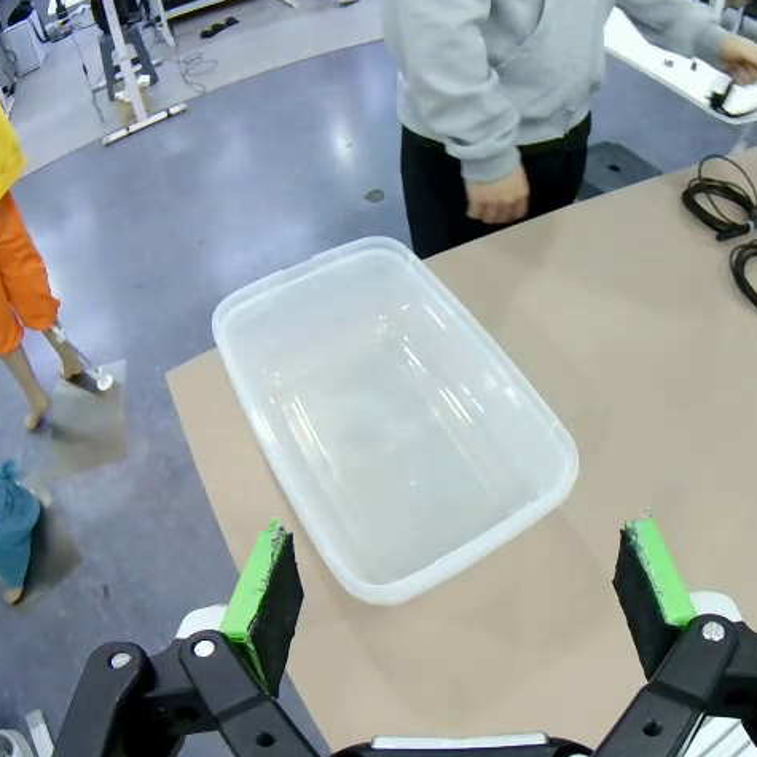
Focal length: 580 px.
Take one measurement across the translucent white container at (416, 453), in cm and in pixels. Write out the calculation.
True size ≈ 21.5 cm
Opposite edges: (276, 476), (493, 340)
Size in pixels = sqrt((493 - 276)^2 + (476 - 340)^2) = 256 px
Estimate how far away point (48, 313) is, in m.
1.34
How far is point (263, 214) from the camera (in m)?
2.12
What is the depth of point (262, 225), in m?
2.08
